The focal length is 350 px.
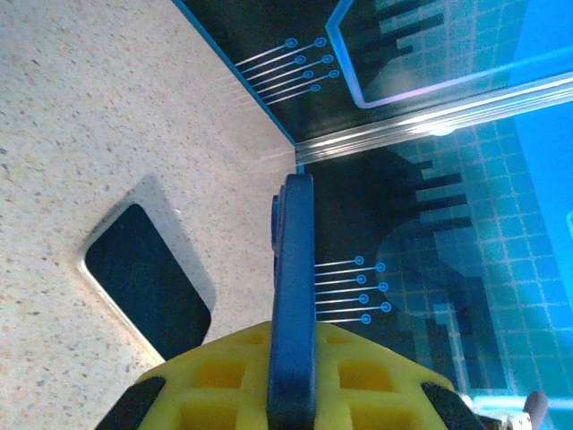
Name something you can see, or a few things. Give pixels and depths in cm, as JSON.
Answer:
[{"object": "dark phone", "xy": [143, 279], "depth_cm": 26.9}]

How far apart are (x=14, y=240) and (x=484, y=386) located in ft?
2.097

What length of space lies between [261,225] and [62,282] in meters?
0.311

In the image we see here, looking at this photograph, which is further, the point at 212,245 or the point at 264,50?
the point at 264,50

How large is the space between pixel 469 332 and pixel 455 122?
392mm

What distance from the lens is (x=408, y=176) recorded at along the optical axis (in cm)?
69.5

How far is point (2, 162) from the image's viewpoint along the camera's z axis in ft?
0.652

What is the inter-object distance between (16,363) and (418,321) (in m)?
0.579

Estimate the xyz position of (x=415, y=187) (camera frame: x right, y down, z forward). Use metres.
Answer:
(0.254, -0.053, 0.683)

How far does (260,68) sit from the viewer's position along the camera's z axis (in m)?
0.559

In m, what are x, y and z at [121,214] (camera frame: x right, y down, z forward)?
(-0.123, 0.000, 0.258)

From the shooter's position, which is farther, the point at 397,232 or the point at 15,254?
the point at 397,232

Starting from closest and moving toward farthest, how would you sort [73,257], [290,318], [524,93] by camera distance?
[290,318] → [73,257] → [524,93]

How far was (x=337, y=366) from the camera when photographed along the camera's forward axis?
0.067m

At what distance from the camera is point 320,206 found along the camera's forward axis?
751 millimetres

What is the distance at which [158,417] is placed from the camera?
0.056m

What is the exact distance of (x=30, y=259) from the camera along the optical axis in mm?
204

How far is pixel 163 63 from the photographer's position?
0.359m
